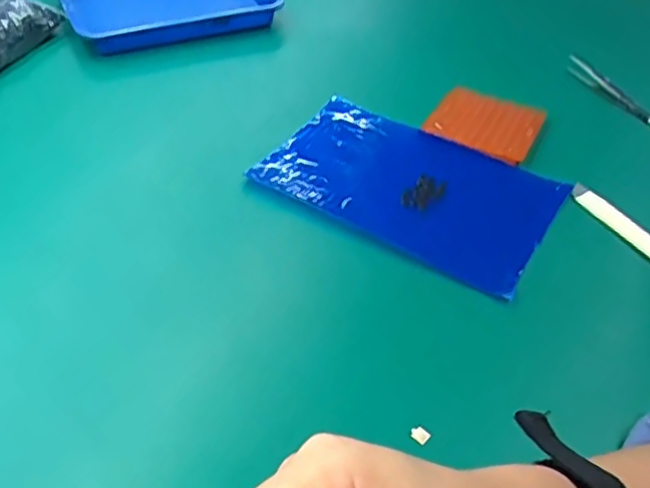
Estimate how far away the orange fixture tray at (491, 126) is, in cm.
52.7
